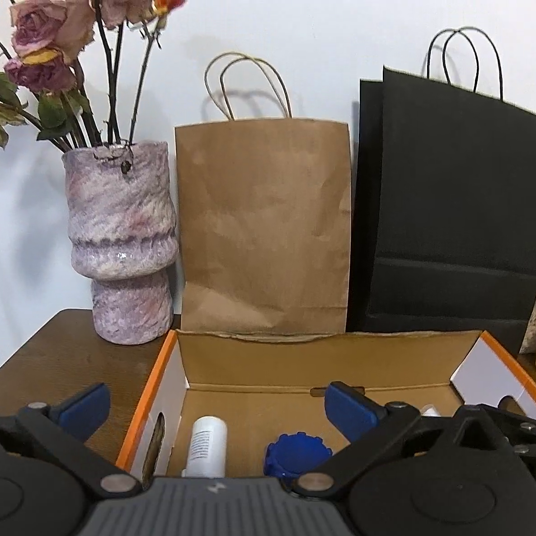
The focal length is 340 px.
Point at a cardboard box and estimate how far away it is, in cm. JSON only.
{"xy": [256, 386], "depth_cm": 32.7}
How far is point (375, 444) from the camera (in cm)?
7.2
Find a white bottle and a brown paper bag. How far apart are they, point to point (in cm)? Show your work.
White bottle: pixel (209, 439), depth ≈ 23.8 cm
Brown paper bag: pixel (264, 188), depth ≈ 35.8 cm
Gap across the image ≈ 23.5 cm
Depth gap = 35.8 - 23.8 = 12.0 cm
Straight-line distance = √(gap across the image² + depth gap²) = √(23.5² + 12.0²) = 26.4 cm
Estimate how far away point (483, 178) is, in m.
0.259
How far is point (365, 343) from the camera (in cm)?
29.5
